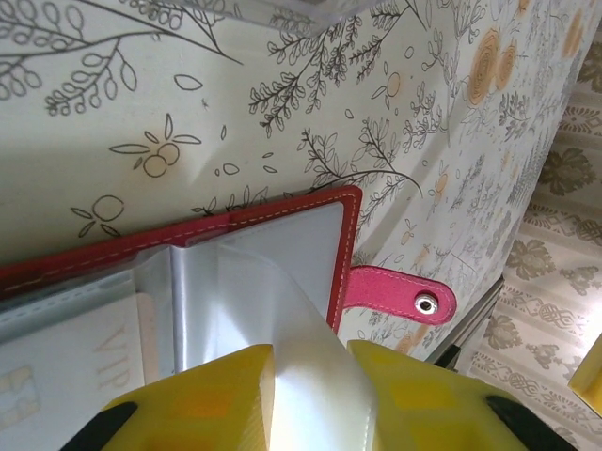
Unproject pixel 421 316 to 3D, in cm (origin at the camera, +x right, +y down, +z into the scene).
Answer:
(5.1, 3.9, 15.8)

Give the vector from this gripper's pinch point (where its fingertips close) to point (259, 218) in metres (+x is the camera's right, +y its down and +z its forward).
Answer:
(-0.014, -0.036, 0.009)

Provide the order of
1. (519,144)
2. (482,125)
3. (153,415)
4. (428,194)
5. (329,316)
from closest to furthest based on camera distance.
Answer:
1. (153,415)
2. (329,316)
3. (428,194)
4. (482,125)
5. (519,144)

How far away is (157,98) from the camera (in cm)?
7.3

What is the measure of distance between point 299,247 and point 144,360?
5.5cm

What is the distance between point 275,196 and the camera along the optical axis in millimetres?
110

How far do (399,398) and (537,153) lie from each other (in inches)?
17.60

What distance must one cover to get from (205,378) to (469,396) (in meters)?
0.049

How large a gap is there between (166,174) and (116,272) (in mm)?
23

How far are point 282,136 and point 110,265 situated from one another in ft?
0.183

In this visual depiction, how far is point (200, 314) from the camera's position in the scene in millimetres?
91

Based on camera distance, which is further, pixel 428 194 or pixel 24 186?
pixel 428 194

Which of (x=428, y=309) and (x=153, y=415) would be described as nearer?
(x=153, y=415)

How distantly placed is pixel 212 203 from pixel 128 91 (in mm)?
33

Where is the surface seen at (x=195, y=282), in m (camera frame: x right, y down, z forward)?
(-0.026, 0.013, 0.087)

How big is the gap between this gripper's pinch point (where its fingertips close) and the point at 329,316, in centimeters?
5.6

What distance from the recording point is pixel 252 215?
0.101m

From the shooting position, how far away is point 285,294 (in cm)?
9.6

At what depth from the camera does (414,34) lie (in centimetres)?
13.6

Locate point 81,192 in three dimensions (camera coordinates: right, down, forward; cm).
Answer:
(-4.2, -0.6, 6.9)

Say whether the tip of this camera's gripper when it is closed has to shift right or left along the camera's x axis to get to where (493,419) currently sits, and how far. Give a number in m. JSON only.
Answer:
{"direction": "right", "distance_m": 0.028}

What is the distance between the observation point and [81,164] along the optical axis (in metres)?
0.067

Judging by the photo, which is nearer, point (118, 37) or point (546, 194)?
point (118, 37)

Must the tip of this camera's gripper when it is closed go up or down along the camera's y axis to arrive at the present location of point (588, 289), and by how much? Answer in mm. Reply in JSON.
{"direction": "down", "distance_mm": 58}

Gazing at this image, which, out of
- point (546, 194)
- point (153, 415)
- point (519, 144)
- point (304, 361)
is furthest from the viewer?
point (546, 194)

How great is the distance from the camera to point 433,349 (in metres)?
0.370

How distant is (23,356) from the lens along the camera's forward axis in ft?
0.204
